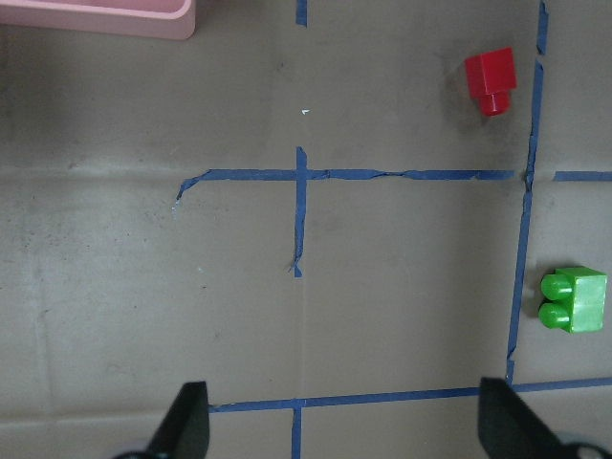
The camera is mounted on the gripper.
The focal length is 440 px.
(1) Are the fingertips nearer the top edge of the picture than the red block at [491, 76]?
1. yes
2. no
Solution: 2
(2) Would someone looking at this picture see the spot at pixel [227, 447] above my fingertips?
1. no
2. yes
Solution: 1
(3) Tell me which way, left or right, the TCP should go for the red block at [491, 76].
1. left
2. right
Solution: 2
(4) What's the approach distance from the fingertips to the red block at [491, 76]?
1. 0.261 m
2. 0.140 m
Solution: 1
